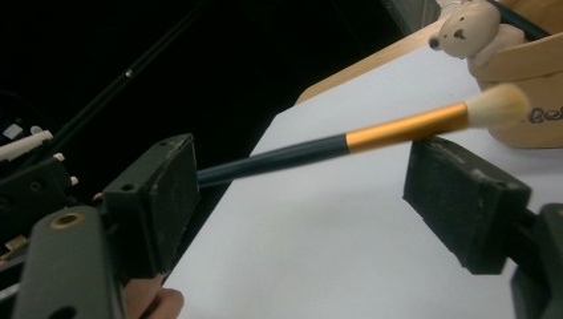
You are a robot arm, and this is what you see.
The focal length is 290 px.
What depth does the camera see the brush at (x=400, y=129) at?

9.4 centimetres

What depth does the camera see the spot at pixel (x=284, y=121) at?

56.3 centimetres

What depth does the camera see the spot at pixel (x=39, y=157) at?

87.9 centimetres

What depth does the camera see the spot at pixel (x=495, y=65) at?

15.0 centimetres

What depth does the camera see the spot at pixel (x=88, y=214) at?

6.8 centimetres

